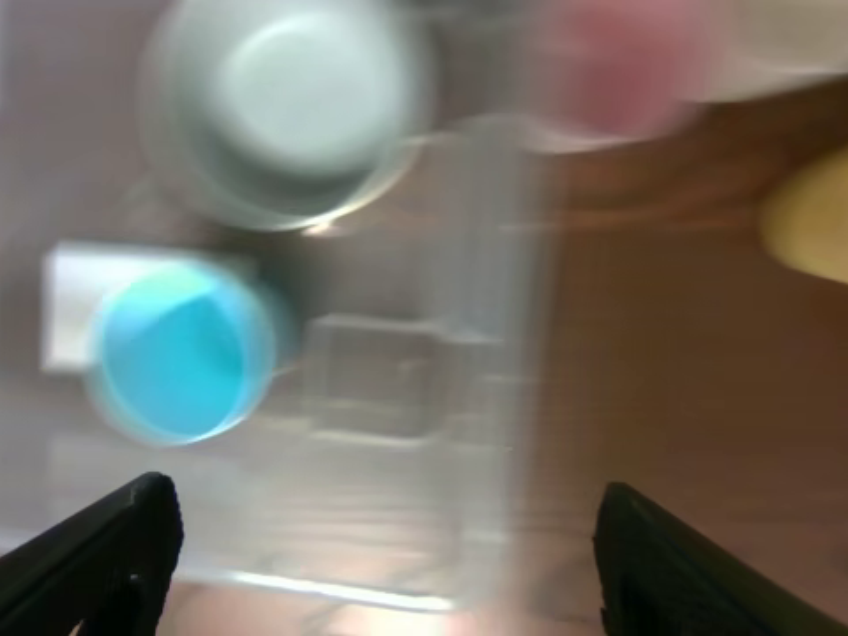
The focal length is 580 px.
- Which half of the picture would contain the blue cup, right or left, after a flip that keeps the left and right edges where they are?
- left
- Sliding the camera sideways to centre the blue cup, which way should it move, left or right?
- left
